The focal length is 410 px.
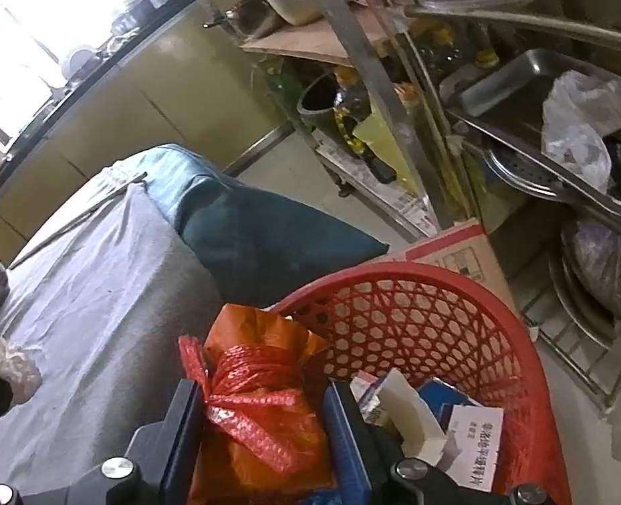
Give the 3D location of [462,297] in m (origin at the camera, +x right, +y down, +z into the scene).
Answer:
(0.097, 0.027, 0.249)

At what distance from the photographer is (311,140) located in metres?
1.211

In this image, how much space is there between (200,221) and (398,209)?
55.2 centimetres

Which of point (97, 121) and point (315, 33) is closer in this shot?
point (315, 33)

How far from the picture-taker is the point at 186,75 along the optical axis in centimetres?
149.5

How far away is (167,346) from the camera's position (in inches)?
11.20

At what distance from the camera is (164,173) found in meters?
0.508

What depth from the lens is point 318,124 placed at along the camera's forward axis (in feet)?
3.175

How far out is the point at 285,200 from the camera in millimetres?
513

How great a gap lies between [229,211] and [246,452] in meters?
0.333

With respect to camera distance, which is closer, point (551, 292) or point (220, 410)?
point (220, 410)

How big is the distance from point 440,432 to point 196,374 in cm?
16.2

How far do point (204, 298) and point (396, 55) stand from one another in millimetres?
372

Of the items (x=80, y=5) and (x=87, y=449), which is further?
(x=80, y=5)

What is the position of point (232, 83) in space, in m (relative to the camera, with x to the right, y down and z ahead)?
(-0.305, -0.701, 1.581)

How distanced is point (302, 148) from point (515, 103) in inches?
48.63

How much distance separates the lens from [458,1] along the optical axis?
0.309 meters

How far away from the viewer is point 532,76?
1.566ft

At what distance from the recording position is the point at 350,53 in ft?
1.506

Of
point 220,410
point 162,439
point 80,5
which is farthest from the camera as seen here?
point 80,5

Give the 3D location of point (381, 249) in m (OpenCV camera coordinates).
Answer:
(0.095, -0.005, 0.546)

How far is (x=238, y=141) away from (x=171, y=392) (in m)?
1.573

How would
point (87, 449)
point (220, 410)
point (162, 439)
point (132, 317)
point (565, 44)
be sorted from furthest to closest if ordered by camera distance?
point (565, 44), point (132, 317), point (87, 449), point (220, 410), point (162, 439)
